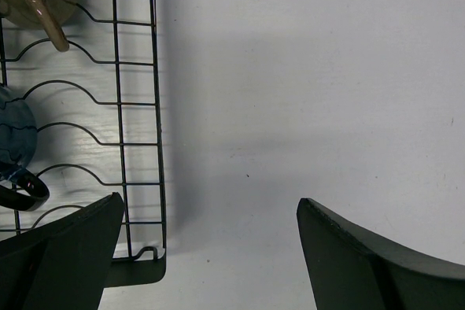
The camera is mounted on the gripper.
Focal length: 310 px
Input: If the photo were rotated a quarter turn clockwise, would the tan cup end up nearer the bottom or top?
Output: Top
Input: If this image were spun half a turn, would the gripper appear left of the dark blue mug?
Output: Yes
